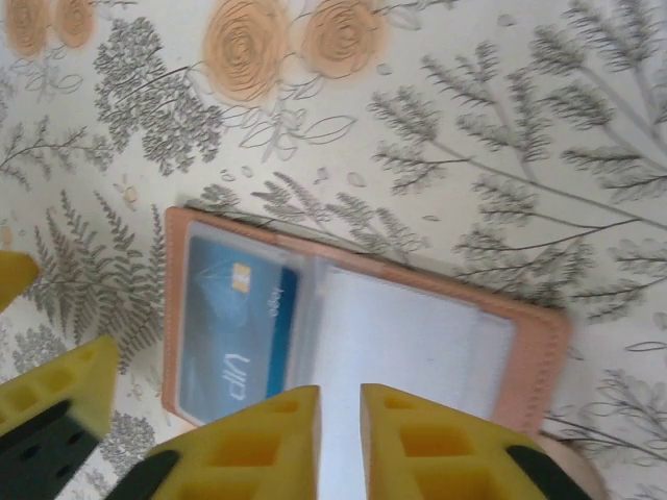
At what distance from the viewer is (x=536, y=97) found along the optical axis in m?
0.114

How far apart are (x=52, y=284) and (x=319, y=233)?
18.7 cm

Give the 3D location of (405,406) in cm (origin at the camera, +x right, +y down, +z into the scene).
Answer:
(1.3, 3.0, 7.9)

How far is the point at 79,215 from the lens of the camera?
21.8cm

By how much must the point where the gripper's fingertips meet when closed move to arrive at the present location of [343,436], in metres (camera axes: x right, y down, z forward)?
(0.001, 0.035, 0.059)

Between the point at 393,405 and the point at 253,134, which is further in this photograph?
the point at 253,134

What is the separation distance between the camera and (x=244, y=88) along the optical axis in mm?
158

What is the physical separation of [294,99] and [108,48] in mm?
107

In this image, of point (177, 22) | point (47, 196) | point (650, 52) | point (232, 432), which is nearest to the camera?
point (232, 432)

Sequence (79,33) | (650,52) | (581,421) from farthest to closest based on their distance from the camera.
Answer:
1. (79,33)
2. (581,421)
3. (650,52)

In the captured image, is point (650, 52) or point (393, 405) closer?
point (393, 405)

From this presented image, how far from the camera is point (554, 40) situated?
11.0 cm

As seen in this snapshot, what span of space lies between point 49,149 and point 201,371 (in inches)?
5.96

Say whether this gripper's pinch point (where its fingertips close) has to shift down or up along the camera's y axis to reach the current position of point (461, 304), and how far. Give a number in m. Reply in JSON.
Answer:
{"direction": "up", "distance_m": 0.018}

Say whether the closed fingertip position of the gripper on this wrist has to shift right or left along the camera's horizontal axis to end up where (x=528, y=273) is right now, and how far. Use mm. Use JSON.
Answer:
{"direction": "right", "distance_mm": 57}

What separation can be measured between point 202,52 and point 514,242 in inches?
5.50

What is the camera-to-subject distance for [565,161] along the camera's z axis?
0.113m

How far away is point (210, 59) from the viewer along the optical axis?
0.534 ft

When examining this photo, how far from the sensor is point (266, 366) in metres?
0.163

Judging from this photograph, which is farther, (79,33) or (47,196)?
(47,196)

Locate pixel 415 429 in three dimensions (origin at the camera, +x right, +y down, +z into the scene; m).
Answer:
(0.014, 0.032, 0.071)

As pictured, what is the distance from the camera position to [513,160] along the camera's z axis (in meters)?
0.119

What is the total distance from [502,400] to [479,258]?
4.7 centimetres

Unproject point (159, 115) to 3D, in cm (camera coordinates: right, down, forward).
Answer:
(-7.9, -6.0, 18.0)

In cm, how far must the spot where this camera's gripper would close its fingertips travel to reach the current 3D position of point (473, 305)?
5.9

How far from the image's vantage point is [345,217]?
14.7 cm

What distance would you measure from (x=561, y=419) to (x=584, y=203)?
0.217ft
